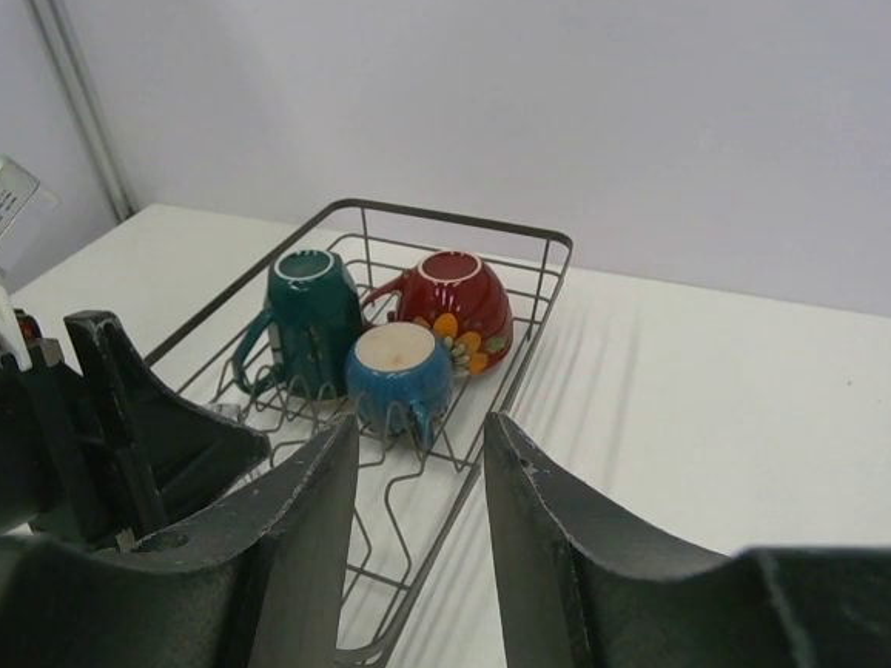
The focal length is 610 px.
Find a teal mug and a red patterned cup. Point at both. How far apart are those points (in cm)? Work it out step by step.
Teal mug: at (313, 310), depth ≈ 45.7 cm
Red patterned cup: at (453, 295), depth ≈ 50.1 cm
Offset across the image ≈ 10.8 cm
Depth offset = 50.1 - 45.7 = 4.4 cm
Distance = √(offset across the image² + depth offset²) = √(10.8² + 4.4²) = 11.7 cm
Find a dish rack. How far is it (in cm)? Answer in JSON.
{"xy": [412, 492], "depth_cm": 46.4}
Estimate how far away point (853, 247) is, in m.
0.58
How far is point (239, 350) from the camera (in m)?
0.47
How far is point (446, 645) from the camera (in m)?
0.37
